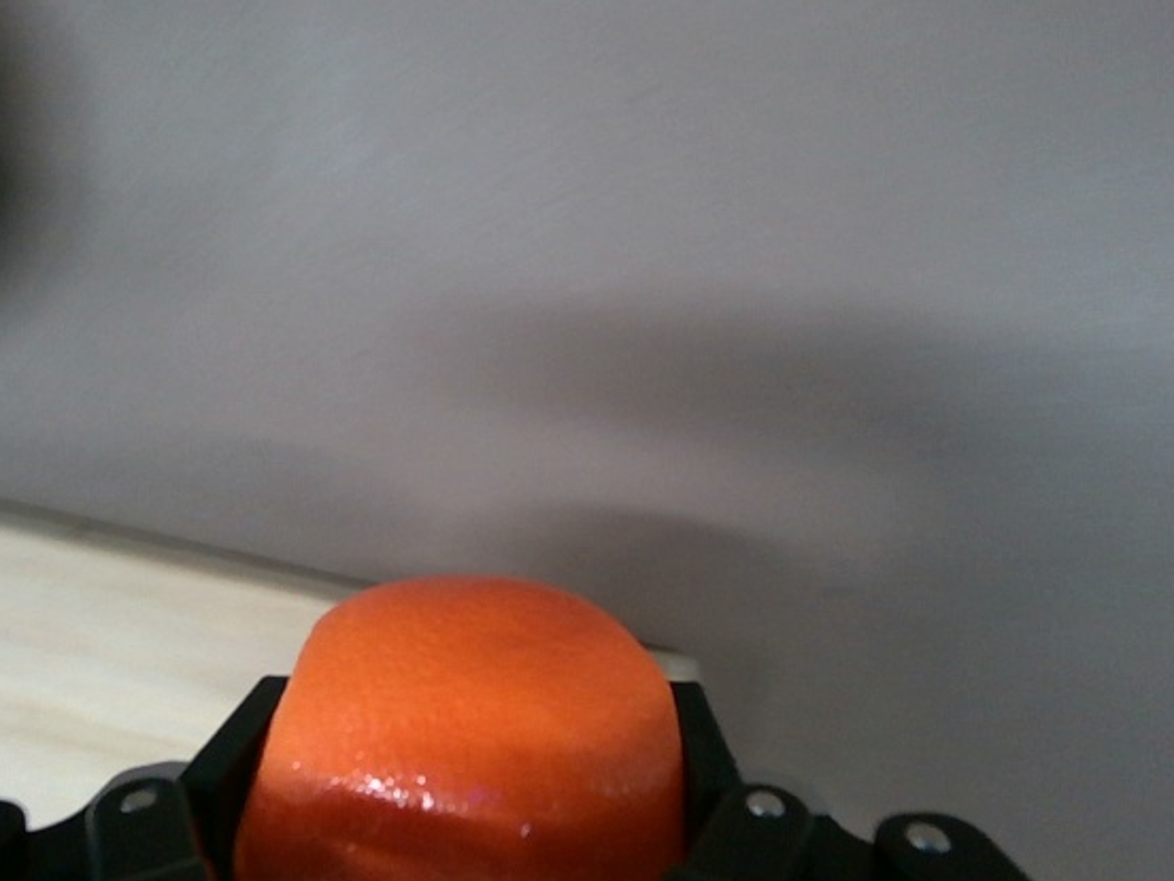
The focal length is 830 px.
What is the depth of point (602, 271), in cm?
22.4
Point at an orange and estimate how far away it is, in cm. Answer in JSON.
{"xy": [471, 773], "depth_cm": 11.7}
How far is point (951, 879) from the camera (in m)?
0.097
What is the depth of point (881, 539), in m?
0.232
